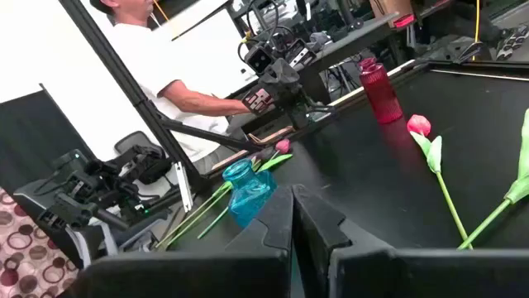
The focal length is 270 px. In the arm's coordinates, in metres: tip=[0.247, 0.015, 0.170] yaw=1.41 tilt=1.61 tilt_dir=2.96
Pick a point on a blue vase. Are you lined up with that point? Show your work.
Blue vase: pixel (254, 185)
Spot straight below the gripper: below the image
Error right in the image ≈ -0.084 m
Error up in the image ≈ 0.250 m
Image right, in the arm's axes = (cos(yaw), sin(yaw)) = (cos(1.41), sin(1.41)) = (0.160, 0.987)
Image up, in the arm's axes = (-sin(yaw), cos(yaw)) = (-0.987, 0.160)
Move = error right × image right + error up × image up = -0.084 × (0.160, 0.987) + 0.250 × (-0.987, 0.160) = (-0.260, -0.043) m
Target = tip + move = (0.247, 0.015) + (-0.260, -0.043) = (-0.013, -0.028) m
Distance to move = √((-0.260)² + (-0.043)²) = 0.264 m
Lined up (within 0.02 m)? 0.264 ≥ 0.02, so no
